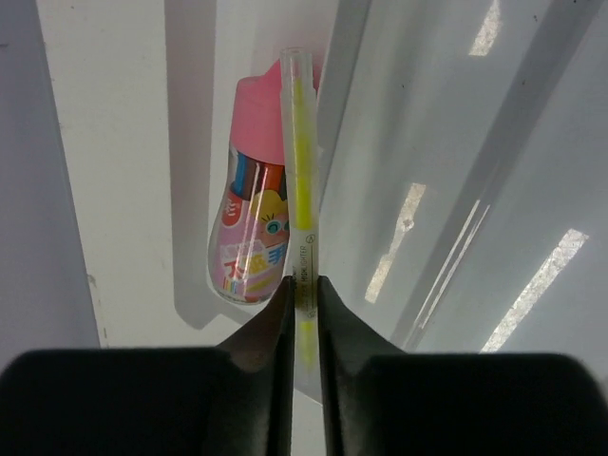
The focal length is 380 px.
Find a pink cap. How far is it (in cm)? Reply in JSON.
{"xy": [256, 133], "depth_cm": 16.5}
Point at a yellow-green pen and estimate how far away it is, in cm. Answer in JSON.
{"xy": [298, 97], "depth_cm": 10.6}
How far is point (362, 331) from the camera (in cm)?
9.1
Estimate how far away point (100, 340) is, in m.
0.459
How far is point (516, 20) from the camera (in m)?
0.137
